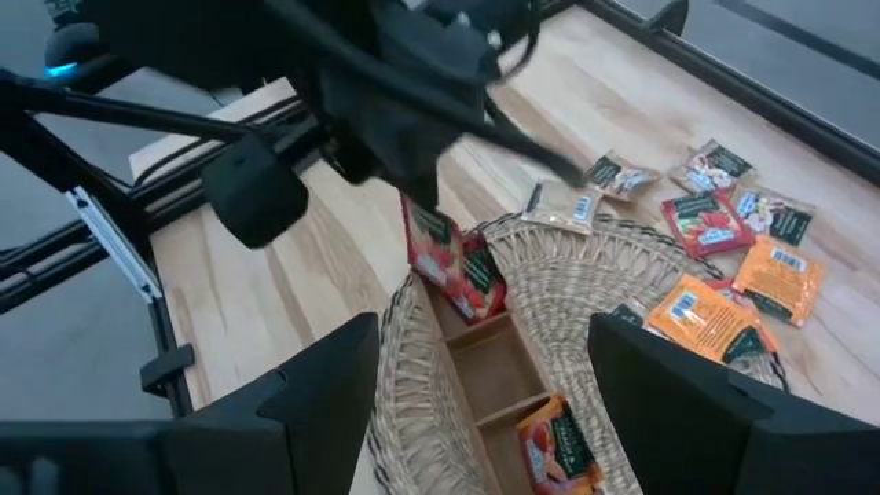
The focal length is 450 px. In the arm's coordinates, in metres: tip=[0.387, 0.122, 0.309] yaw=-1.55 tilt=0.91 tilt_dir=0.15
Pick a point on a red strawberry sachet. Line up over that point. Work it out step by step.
Red strawberry sachet: at (707, 226)
Spot straight below the gripper: (512, 458)
Error right in the image: about 0.218 m
Error up in the image: about 0.219 m
Image right, in the arm's axes = (cos(yaw), sin(yaw)) = (cos(-1.55), sin(-1.55)) = (0.021, -1.000)
Image up, in the arm's axes = (-sin(yaw), cos(yaw)) = (1.000, 0.021)
Move = error right * image right + error up * image up = 0.218 * (0.021, -1.000) + 0.219 * (1.000, 0.021) = (0.224, -0.213) m
Target = tip + move = (0.387, 0.122) + (0.224, -0.213) = (0.611, -0.091) m
Distance to move = sqrt(0.224^2 + (-0.213)^2) = 0.309 m
Lined up to begin with (within 0.02 m)? 0.309 >= 0.02, so no
